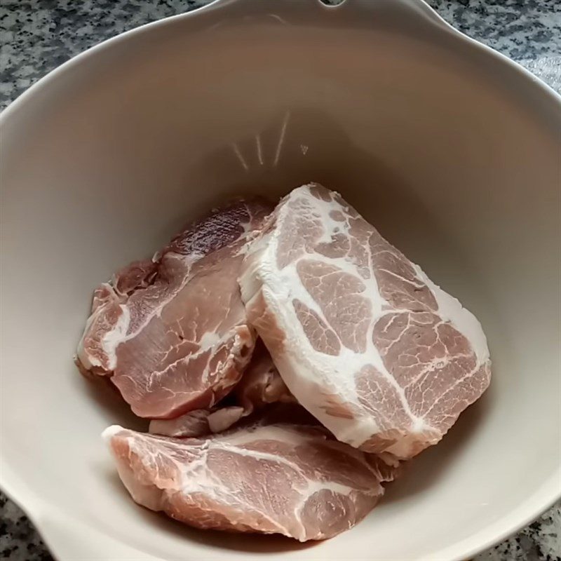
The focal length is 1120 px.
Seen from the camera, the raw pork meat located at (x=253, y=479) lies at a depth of 0.530 m.
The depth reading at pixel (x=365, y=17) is 0.586 m.
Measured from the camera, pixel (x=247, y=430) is 0.565 m away.
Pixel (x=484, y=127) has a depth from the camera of 0.602 m.
